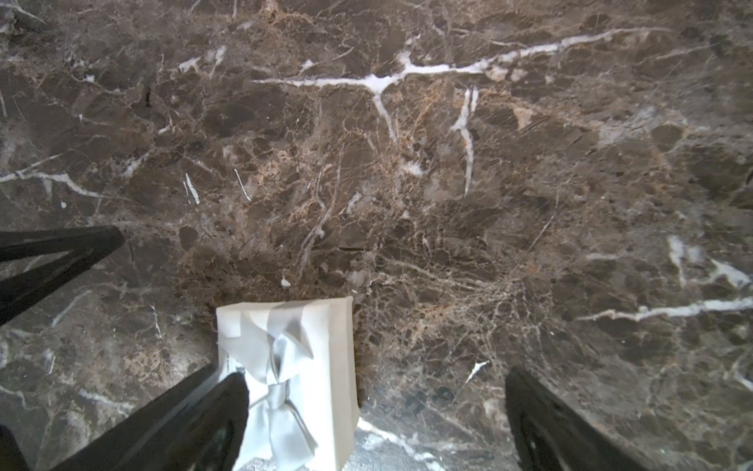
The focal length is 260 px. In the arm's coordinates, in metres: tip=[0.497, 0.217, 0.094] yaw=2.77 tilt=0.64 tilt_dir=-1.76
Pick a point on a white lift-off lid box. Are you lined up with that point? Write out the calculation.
White lift-off lid box: pixel (322, 395)
Spot straight below the gripper: (392, 338)
Offset right in the picture ≈ -0.034 m
Offset up in the picture ≈ -0.021 m
Picture right, in the arm's axes = (cos(yaw), sin(yaw)) = (cos(2.77), sin(2.77)) = (-0.932, 0.363)
Picture up, in the arm's axes = (-sin(yaw), cos(yaw)) = (-0.363, -0.932)
Move = offset right × picture right + offset up × picture up = -0.034 × (-0.932, 0.363) + (-0.021) × (-0.363, -0.932) = (0.039, 0.007) m
New position = tip + move = (0.497, 0.217) + (0.039, 0.007) = (0.536, 0.224) m
Length of the move = √(0.039² + 0.007²) = 0.040 m
Lined up (within 0.02 m)? 0.040 ≥ 0.02, so no
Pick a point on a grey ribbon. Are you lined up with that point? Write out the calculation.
Grey ribbon: pixel (270, 352)
Spot straight below the gripper: (392, 338)
Offset right in the picture ≈ -0.062 m
Offset up in the picture ≈ -0.001 m
Picture right, in the arm's axes = (cos(yaw), sin(yaw)) = (cos(2.77), sin(2.77)) = (-0.932, 0.363)
Picture up, in the arm's axes = (-sin(yaw), cos(yaw)) = (-0.363, -0.932)
Move = offset right × picture right + offset up × picture up = -0.062 × (-0.932, 0.363) + (-0.001) × (-0.363, -0.932) = (0.058, -0.022) m
New position = tip + move = (0.497, 0.217) + (0.058, -0.022) = (0.555, 0.195) m
Length of the move = √(0.058² + (-0.022)²) = 0.062 m
Lined up (within 0.02 m)? 0.062 ≥ 0.02, so no
